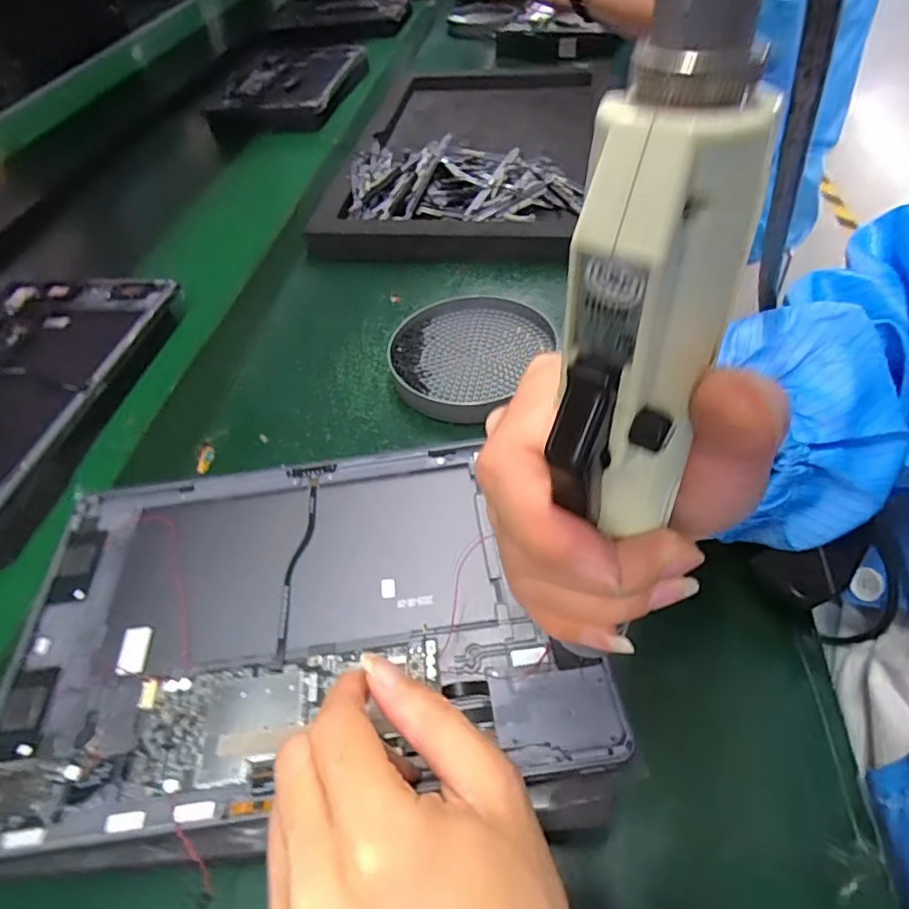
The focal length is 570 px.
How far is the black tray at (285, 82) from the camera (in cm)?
81.6
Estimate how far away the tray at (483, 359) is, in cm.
39.7
